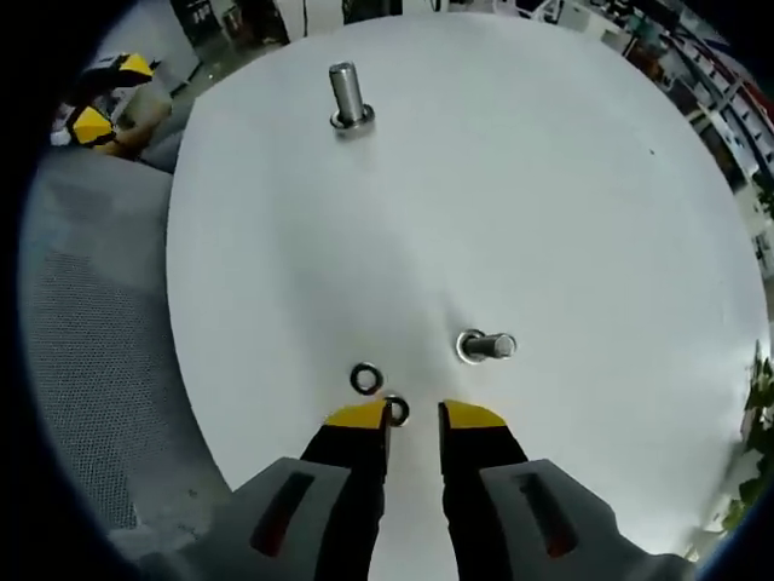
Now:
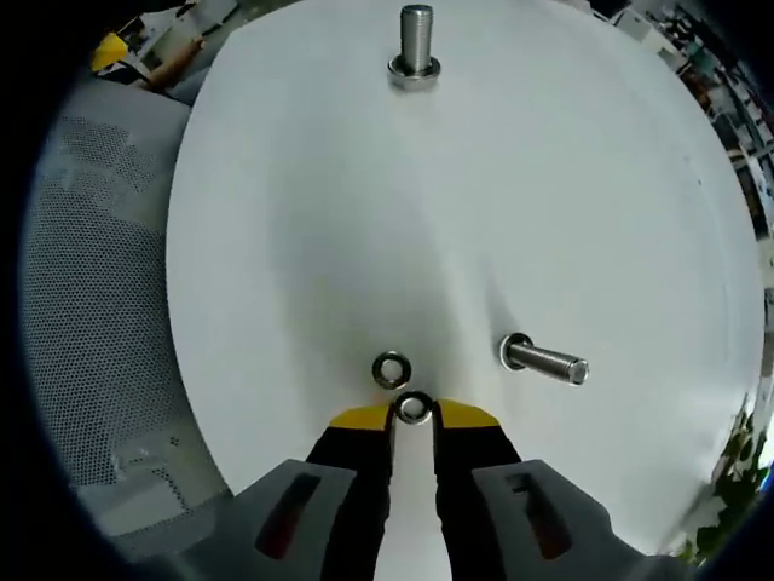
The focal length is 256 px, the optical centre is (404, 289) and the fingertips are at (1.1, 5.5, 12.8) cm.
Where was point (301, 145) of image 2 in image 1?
[269, 200]
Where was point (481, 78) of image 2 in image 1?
[415, 112]
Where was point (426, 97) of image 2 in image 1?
[368, 141]
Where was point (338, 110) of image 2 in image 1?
[294, 167]
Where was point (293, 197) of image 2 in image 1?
[268, 243]
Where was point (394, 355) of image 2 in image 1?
[367, 366]
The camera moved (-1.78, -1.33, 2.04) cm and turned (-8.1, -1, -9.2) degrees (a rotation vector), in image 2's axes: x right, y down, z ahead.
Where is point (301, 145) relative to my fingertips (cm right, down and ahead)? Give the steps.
Same point in image 1: (269, 200)
Lens distortion: too large to triangulate
Depth: about 13.8 cm
Right of the camera: about -6.7 cm
Down from the camera: about -9.4 cm
Offset = (right, down, depth) - fingertips = (-6.7, -9.4, 13.8) - (1.1, 5.5, 12.8) = (-7.8, -14.9, 1.0) cm
Would the fingertips close on that exact spot? no
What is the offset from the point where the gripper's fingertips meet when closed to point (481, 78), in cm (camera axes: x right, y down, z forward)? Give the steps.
Same point in image 1: (415, 112)
Lens distortion: too large to triangulate
Depth: about 14.2 cm
Right of the camera: about 6.1 cm
Down from the camera: about -16.5 cm
Offset = (right, down, depth) - fingertips = (6.1, -16.5, 14.2) - (1.1, 5.5, 12.8) = (5.0, -22.0, 1.4) cm
Would the fingertips close on that exact spot? no
